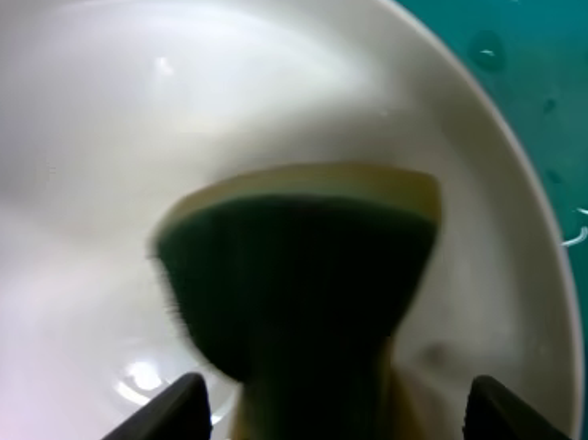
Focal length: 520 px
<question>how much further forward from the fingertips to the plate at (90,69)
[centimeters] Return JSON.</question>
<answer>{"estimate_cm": 5.4}</answer>
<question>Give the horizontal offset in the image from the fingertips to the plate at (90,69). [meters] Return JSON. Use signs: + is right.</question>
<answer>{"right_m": -0.059}</answer>
